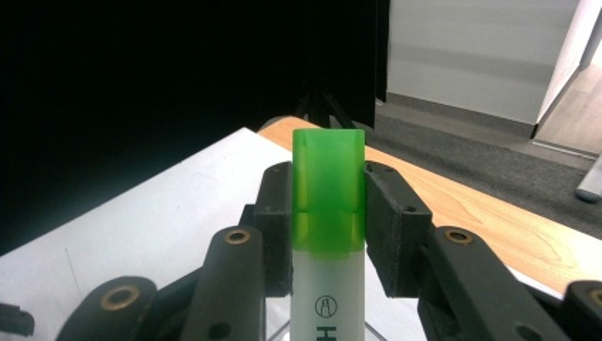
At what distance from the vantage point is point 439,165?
1390 millimetres

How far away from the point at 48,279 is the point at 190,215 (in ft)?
0.516

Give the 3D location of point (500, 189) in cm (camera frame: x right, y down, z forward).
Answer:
(79.5, 7.8, 121.9)

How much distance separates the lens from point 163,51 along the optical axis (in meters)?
0.780

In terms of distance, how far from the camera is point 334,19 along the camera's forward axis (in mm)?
1192

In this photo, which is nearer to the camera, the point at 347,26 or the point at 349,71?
the point at 347,26

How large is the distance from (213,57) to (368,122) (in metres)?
0.743

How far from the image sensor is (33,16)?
1.843 feet

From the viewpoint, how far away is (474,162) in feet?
4.472

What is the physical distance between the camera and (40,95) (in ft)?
1.994

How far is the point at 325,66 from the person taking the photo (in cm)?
137.5

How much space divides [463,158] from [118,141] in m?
1.351

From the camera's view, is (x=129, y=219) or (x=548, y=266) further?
(x=129, y=219)

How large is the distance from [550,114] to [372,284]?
180.6 centimetres

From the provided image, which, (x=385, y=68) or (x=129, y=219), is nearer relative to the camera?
(x=129, y=219)

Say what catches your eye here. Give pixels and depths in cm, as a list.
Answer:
- highlighter [327,235]: 8.2 cm

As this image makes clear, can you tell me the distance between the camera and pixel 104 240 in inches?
14.29

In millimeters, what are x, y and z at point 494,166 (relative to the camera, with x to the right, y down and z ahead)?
(838, -13, 1323)
